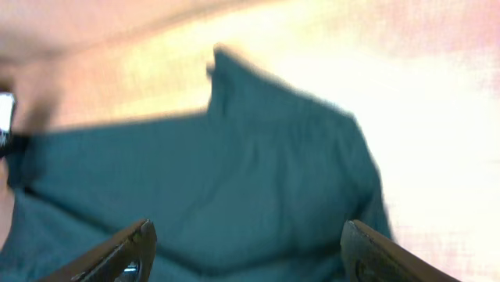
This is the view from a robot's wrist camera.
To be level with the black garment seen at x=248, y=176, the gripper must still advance 22 centimetres.
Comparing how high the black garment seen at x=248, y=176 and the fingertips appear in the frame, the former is higher.
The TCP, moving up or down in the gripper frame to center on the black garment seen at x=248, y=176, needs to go 11 centimetres down.
